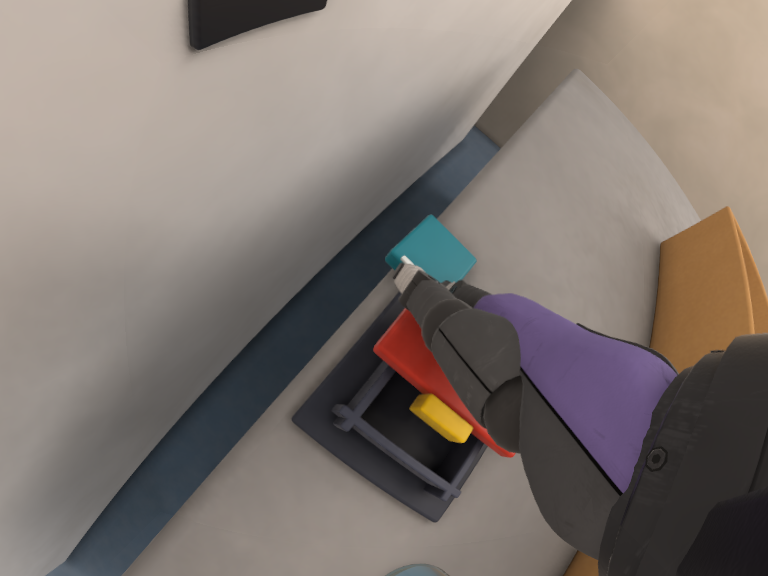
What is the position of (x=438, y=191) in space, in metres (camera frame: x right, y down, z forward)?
(0.217, -0.384, 1.266)

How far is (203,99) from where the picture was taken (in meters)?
0.163

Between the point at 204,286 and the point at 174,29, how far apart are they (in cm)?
31.8

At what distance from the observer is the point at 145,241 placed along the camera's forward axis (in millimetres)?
212

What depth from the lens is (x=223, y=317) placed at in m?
0.519

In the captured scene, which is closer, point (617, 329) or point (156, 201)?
point (156, 201)

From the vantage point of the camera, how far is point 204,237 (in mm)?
293

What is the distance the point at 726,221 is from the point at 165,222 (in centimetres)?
70.1

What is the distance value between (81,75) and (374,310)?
0.764 feet

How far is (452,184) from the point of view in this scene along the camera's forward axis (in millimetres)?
1305

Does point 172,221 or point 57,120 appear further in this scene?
point 172,221

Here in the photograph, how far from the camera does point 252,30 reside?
14.6 cm

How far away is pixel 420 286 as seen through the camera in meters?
0.139

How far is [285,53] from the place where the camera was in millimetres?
187

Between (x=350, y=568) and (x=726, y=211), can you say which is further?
(x=726, y=211)

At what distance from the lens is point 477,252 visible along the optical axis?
28.9 centimetres

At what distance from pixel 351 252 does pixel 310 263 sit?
0.268 m

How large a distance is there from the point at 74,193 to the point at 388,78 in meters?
0.354

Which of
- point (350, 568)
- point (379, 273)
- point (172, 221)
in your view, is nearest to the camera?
point (350, 568)

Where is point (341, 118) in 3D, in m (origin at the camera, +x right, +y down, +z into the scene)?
(-0.049, -0.196, 0.346)

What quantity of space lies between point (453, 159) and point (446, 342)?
1.419 metres

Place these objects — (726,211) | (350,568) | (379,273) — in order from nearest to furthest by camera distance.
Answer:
(350,568) < (726,211) < (379,273)

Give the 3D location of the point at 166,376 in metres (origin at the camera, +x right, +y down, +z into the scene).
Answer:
(-0.358, 0.146, 0.450)
